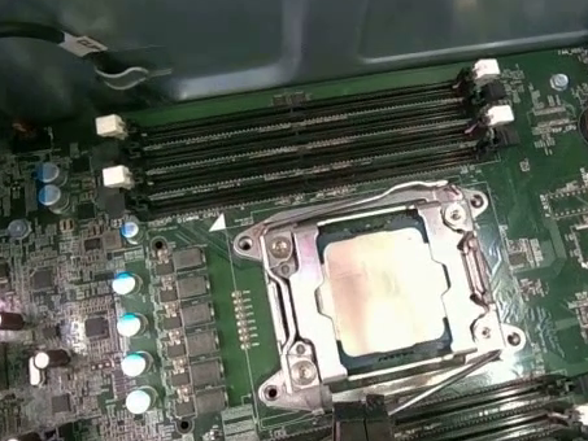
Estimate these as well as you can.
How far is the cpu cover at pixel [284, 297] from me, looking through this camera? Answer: That's 19.0cm.
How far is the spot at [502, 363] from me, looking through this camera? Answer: That's 18.9cm.
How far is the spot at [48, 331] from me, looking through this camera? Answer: That's 19.0cm.
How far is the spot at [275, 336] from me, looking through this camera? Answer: That's 19.1cm.
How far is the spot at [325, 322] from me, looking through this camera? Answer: That's 18.6cm.
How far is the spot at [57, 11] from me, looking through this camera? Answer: That's 15.7cm.
